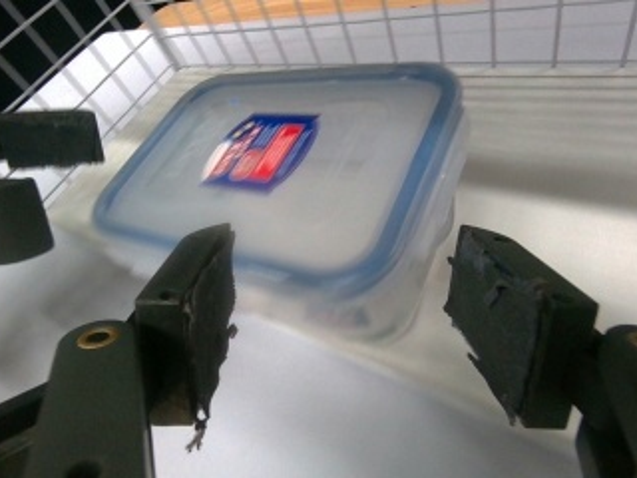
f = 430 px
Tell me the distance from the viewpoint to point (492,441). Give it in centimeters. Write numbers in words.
thirteen centimetres

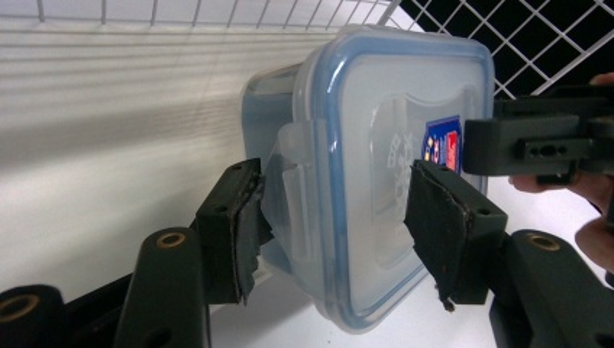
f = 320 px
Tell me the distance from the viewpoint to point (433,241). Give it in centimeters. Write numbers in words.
nine centimetres

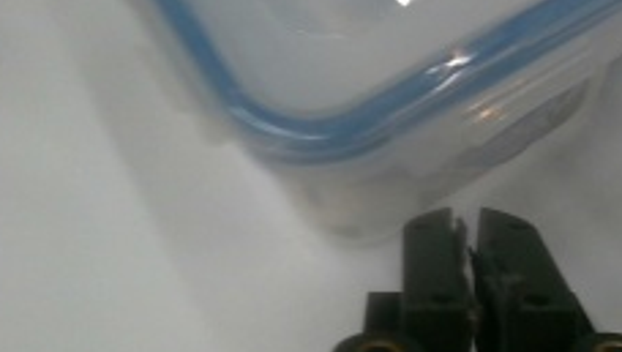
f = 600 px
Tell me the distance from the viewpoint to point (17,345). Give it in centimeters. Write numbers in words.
fourteen centimetres

